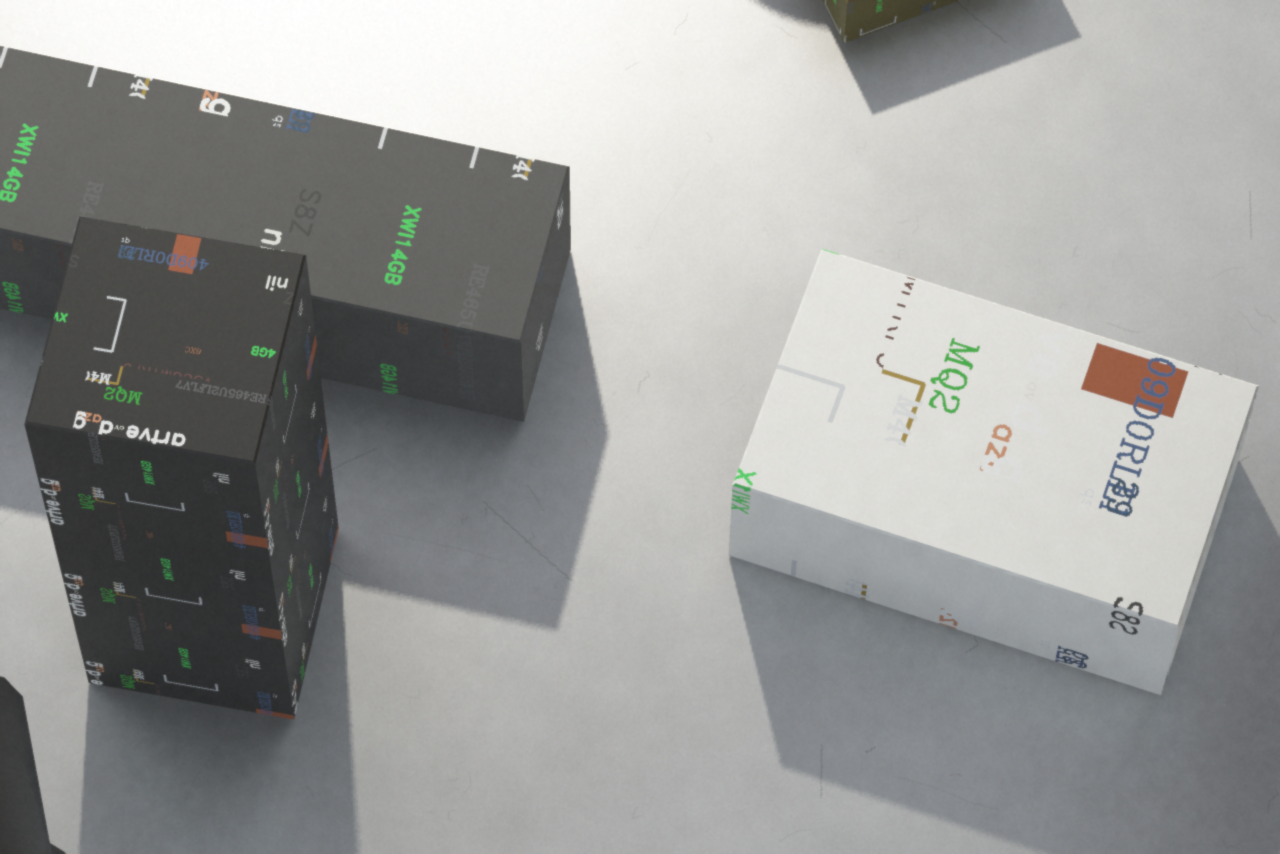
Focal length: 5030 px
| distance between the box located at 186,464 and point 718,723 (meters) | 0.26 |
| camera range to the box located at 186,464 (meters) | 1.52 |
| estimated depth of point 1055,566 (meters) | 1.66 |
